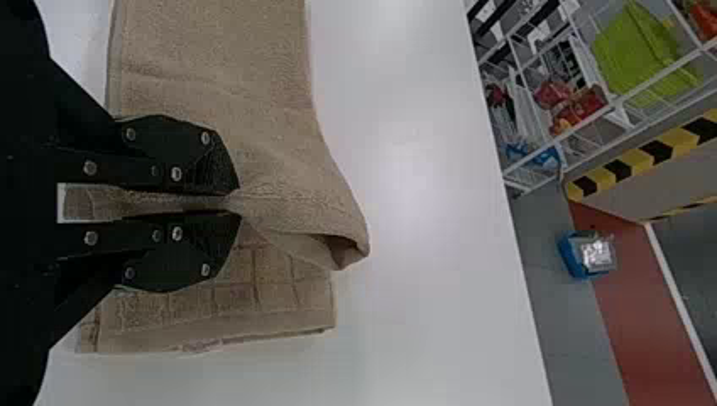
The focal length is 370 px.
depth of point column 589, row 139: 1.59 meters
depth of point column 699, row 334: 2.20 meters
range to point column 413, row 176: 0.42 meters
3D distance between point column 577, row 220 and point column 660, row 278: 0.74 meters
depth to point column 660, row 278: 2.28 meters
closer to camera (point column 384, row 149 vs point column 420, row 46): Point column 384, row 149
dist point column 420, row 46 to point column 589, row 139: 1.37 meters
